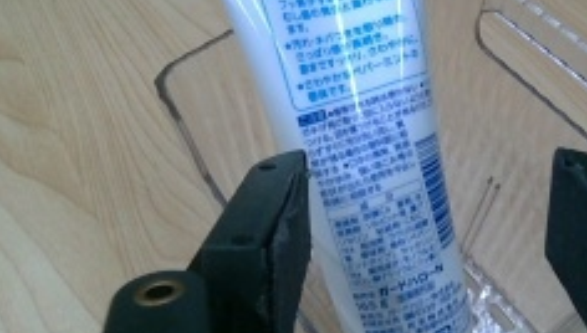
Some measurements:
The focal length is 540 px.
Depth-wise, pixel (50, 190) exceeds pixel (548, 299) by five centimetres.
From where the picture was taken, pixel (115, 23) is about thirty-one centimetres away.
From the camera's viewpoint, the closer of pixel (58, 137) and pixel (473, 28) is pixel (473, 28).
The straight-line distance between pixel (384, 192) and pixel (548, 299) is eleven centimetres.
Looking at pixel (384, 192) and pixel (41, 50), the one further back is pixel (41, 50).
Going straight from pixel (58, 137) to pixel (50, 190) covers three centimetres.
